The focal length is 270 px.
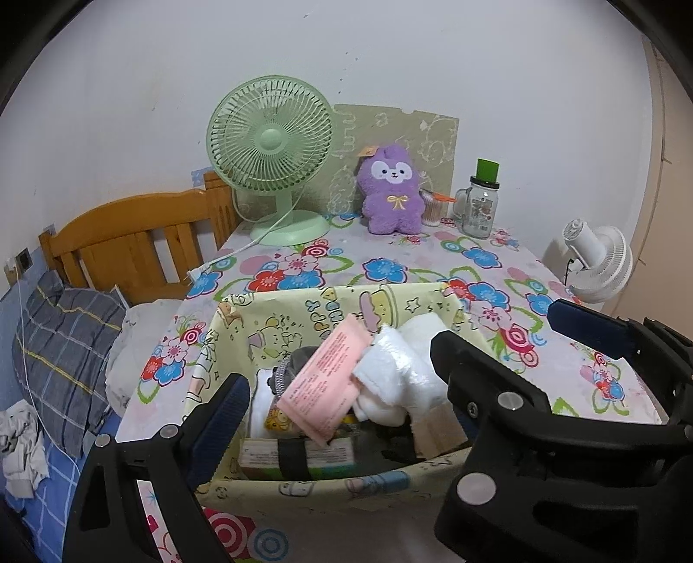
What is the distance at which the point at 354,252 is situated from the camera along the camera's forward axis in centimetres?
48.3

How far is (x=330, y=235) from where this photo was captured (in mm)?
542

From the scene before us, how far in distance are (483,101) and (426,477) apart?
2.561ft

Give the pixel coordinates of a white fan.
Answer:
(598,260)

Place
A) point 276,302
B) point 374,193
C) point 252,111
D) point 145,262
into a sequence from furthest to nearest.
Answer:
point 145,262
point 374,193
point 252,111
point 276,302

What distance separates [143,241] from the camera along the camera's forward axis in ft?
1.964

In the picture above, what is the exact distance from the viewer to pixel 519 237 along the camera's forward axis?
727 mm

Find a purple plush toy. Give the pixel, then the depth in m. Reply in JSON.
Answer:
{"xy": [391, 194], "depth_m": 0.520}

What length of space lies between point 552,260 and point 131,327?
135.0 cm

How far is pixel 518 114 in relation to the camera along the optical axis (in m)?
0.489

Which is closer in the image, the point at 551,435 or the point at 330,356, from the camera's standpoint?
the point at 551,435

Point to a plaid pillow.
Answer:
(60, 346)

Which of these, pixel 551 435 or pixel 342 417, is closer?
pixel 551 435

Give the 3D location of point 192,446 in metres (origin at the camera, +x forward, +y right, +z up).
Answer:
(0.063, -0.048, -0.045)

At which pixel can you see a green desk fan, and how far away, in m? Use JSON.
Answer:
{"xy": [273, 152], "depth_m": 0.359}

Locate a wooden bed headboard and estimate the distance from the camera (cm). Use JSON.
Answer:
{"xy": [130, 247], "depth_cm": 60.0}

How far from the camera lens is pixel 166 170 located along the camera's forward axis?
52.1 cm

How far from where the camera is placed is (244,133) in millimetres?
333

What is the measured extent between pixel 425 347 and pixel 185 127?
28.25 inches

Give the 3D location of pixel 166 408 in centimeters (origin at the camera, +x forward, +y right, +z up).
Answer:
(21.3, -18.8, -10.9)

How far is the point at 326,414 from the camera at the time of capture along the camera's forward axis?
5.93 inches

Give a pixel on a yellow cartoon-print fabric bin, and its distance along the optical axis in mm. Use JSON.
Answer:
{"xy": [312, 303], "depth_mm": 214}
